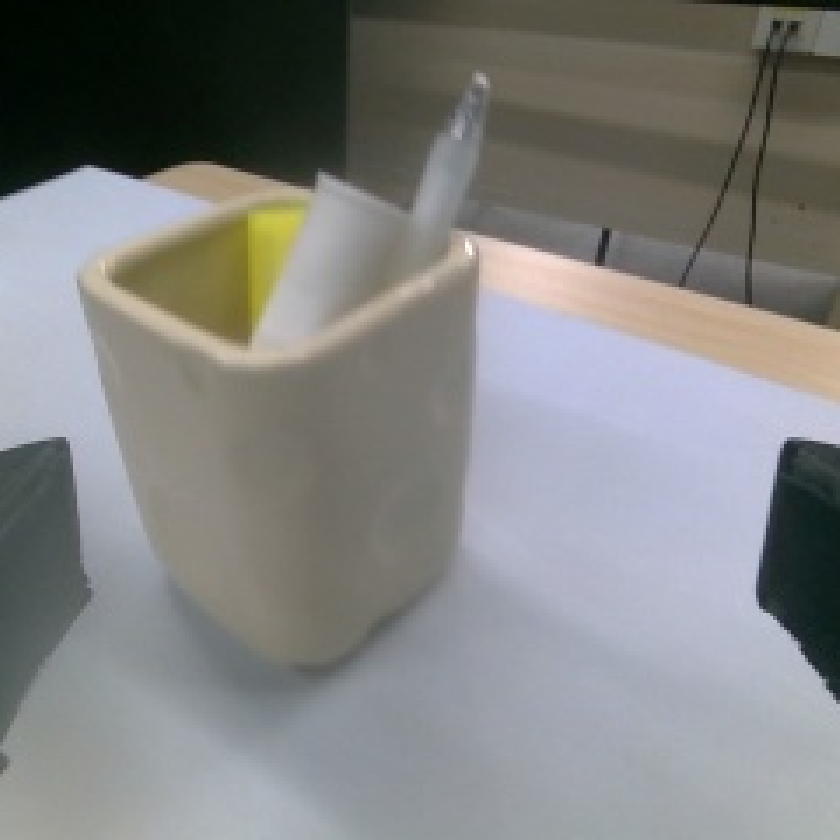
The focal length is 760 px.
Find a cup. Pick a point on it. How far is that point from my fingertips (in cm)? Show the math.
Where the fingertips would meet: pixel (412, 463), depth ≈ 11.2 cm
Cup: pixel (295, 446), depth ≈ 16.2 cm
Ahead = object depth - fingertip depth = 16.2 - 11.2 = 5.0 cm
Right of the fingertips ≈ -2.1 cm
Down from the fingertips ≈ -0.1 cm
Straight-line distance = √(ahead² + right² + down²) = √(5.0² + (-2.1)² + (-0.1)²) = 5.4 cm
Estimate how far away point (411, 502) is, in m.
0.200
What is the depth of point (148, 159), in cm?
94.2
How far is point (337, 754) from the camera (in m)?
0.196
